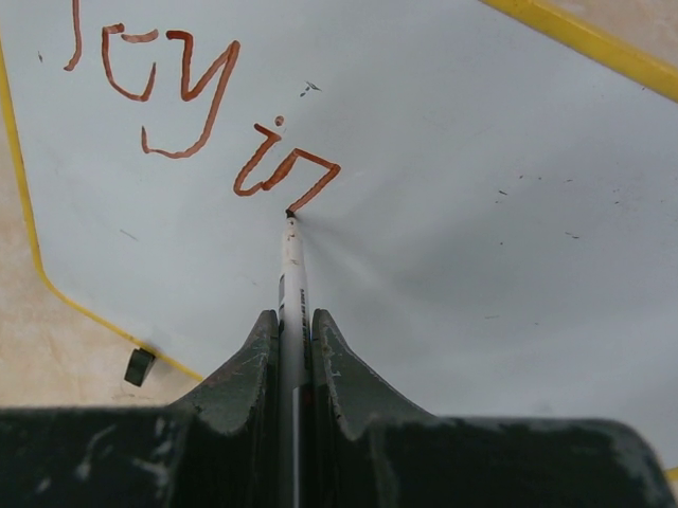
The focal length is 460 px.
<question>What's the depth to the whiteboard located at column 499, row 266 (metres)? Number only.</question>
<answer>0.173</answer>
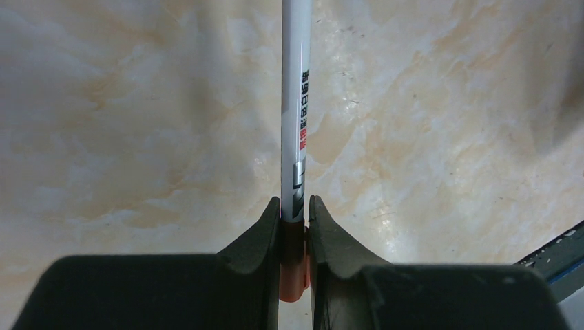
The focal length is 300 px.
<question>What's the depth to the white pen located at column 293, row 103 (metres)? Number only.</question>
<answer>0.109</answer>
